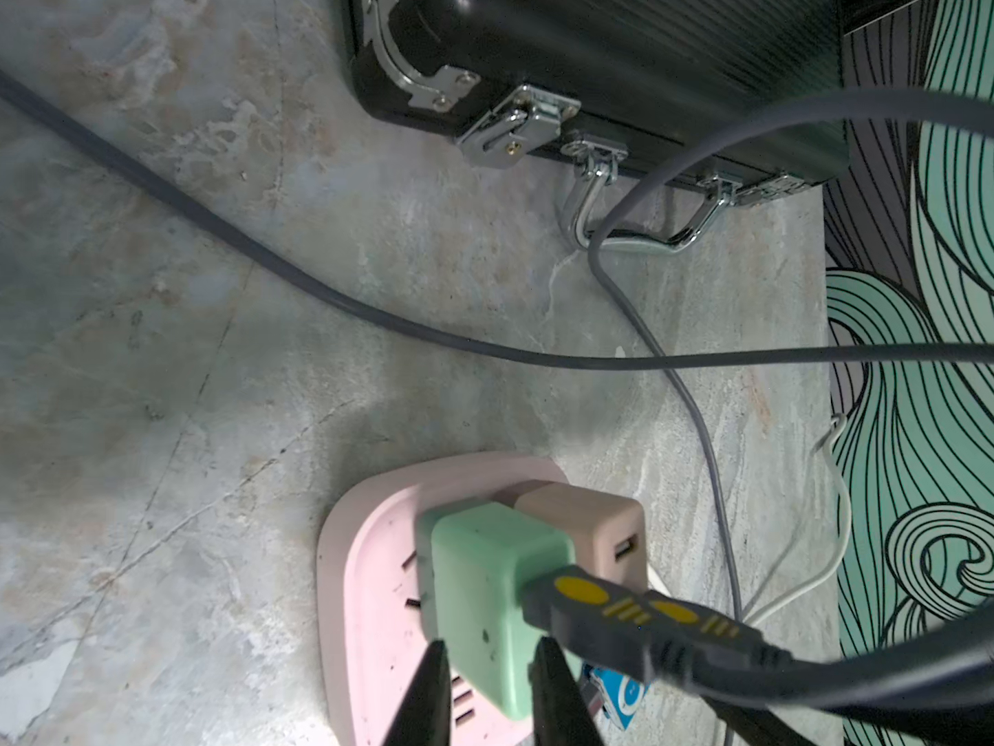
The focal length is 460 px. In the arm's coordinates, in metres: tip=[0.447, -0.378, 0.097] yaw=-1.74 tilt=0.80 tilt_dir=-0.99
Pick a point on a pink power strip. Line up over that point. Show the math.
Pink power strip: pixel (370, 622)
Spot straight below the gripper: (382, 579)
Error right in the picture ~ -0.003 m
Error up in the picture ~ -0.011 m
Picture right, in the arm's axes = (cos(yaw), sin(yaw)) = (cos(-1.74), sin(-1.74)) = (-0.168, -0.986)
Picture up, in the arm's axes = (-sin(yaw), cos(yaw)) = (0.986, -0.168)
Move = error right * picture right + error up * picture up = -0.003 * (-0.168, -0.986) + (-0.011) * (0.986, -0.168) = (-0.010, 0.005) m
New position = tip + move = (0.447, -0.378) + (-0.010, 0.005) = (0.437, -0.373) m
Length of the move = sqrt((-0.010)**2 + 0.005**2) = 0.011 m
Lined up before moving (within 0.02 m)? 0.011 < 0.02, so yes
